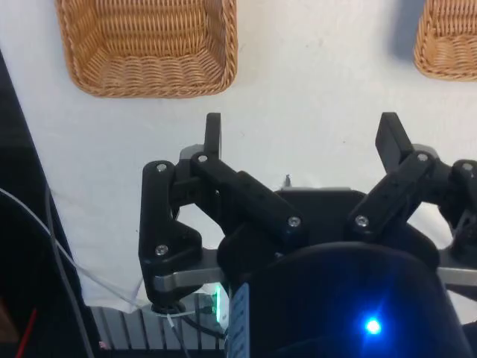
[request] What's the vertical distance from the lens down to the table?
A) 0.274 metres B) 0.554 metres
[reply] B) 0.554 metres
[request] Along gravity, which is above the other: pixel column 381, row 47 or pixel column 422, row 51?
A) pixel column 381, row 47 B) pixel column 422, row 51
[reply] B) pixel column 422, row 51
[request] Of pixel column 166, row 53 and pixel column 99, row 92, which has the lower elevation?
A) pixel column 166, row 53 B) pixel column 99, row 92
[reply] A) pixel column 166, row 53
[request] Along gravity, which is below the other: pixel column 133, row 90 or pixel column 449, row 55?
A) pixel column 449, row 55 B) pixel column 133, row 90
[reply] A) pixel column 449, row 55
